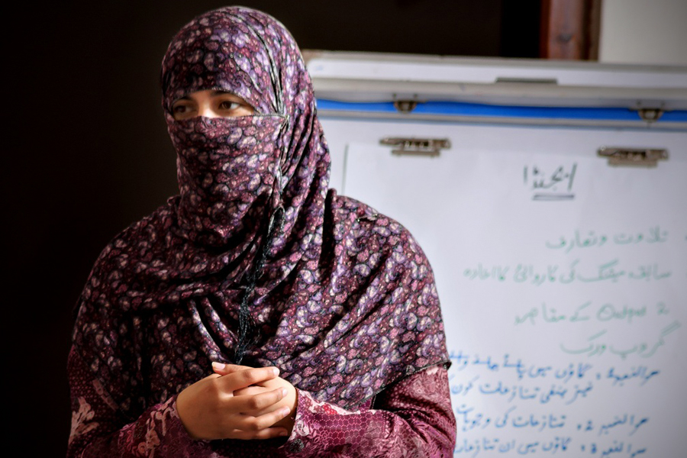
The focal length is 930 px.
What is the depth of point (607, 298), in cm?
136.3
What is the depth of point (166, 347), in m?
1.077
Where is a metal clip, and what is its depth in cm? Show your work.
Pixel: (417, 146)
Opposite edges: (379, 143), (450, 146)
Size in the image = sqrt((450 - 379)^2 + (146 - 143)^2) = 71 px
Physical size: about 10.5 cm
Distance = focal length * physical size / size in the image = 930 * 10.5 / 71 = 137.5 cm
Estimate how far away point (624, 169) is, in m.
1.363
